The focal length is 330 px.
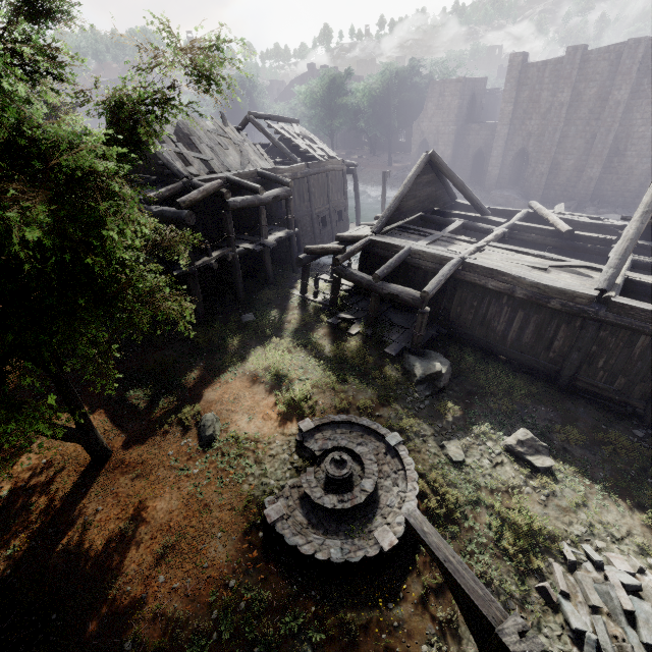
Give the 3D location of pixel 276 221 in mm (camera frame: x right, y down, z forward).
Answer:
(-3176, -6712, 20953)

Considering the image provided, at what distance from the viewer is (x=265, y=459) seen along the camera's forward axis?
32.0 ft

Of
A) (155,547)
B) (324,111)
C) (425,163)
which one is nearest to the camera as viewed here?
(155,547)

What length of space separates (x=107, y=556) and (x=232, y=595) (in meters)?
3.21

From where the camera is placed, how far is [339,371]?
12992mm

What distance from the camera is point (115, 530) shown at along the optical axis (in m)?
8.16

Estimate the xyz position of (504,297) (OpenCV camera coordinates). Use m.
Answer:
(6.75, -1.06, 12.31)

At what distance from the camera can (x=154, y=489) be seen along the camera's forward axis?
355 inches

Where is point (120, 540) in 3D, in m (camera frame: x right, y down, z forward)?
(-5.01, 5.24, 7.96)

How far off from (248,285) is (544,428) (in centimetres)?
1517

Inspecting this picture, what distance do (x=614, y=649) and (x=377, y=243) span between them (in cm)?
1390

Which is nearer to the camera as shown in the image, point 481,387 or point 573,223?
point 481,387

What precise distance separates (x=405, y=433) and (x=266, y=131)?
2197 centimetres

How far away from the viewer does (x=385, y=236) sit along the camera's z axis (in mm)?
15500

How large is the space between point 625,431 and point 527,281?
18.3 ft

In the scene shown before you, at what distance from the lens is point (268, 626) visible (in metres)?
6.65

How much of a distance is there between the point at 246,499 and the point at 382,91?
2015 inches

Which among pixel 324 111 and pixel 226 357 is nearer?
pixel 226 357

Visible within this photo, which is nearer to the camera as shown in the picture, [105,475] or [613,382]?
[105,475]

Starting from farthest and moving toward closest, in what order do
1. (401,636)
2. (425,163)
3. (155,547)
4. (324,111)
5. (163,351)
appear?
(324,111), (425,163), (163,351), (155,547), (401,636)

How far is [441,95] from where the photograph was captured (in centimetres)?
3791

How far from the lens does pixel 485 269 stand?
40.6ft

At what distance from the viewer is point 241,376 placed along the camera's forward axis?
12.7 m
